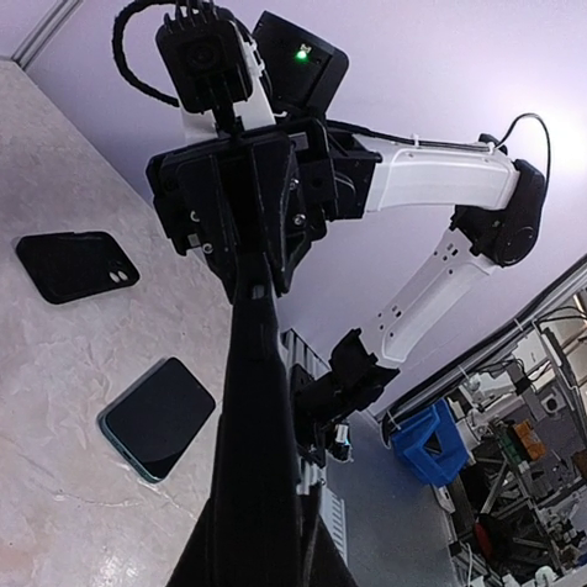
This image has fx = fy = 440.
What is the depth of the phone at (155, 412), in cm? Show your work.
Actual size ≈ 7.5 cm
Opposite edges: (131, 386), (187, 448)
Size in pixels = sqrt((187 - 131)^2 + (448 - 386)^2) = 84 px
Distance from the camera = focal length * actual size / size in pixels = 440 * 7.5 / 84 = 39.3 cm
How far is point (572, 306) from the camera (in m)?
0.716
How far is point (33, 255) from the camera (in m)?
0.374
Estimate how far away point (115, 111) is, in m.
0.701
